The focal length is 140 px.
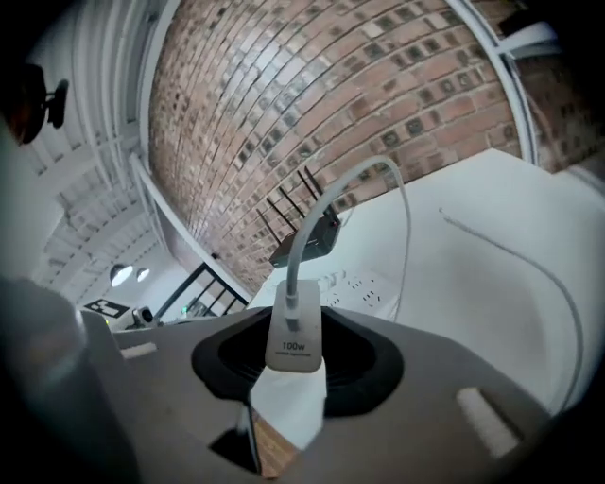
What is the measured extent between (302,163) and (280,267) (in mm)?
387

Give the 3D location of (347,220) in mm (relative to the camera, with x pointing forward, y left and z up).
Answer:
(456, -152, 60)

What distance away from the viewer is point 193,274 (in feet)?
4.351

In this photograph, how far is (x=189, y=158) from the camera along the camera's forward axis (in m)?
0.730

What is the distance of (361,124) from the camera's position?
0.330 meters

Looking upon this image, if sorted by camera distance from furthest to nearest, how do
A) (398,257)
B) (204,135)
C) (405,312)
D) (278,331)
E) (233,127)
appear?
(204,135) → (233,127) → (398,257) → (405,312) → (278,331)

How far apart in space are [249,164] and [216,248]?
1.142 meters

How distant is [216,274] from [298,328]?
69.20 inches

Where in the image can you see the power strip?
(364, 283)

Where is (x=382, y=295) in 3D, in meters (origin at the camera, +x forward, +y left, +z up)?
(0.181, -0.117, -0.081)

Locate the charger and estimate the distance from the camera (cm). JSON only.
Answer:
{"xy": [293, 336], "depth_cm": 8.5}

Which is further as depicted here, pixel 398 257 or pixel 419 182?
pixel 419 182

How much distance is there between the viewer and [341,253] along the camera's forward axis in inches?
13.24

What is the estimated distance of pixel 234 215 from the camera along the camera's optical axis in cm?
87.7

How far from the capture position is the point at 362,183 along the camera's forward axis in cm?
44.3

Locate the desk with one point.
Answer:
[492, 233]

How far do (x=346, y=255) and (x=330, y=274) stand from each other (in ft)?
0.197

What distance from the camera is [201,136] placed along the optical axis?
0.585 metres

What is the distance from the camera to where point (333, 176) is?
47.2cm
